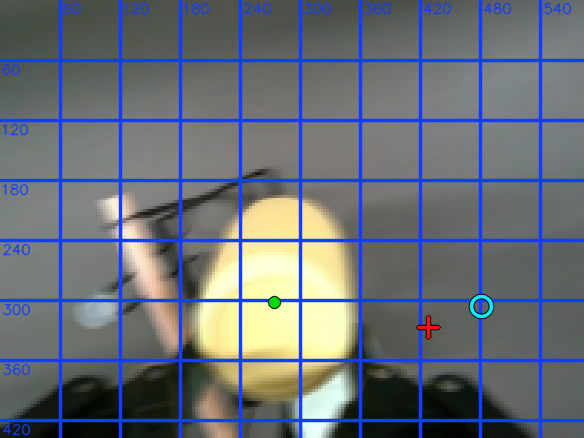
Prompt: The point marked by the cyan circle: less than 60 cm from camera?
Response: yes

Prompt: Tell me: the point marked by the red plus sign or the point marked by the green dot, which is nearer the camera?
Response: the point marked by the green dot

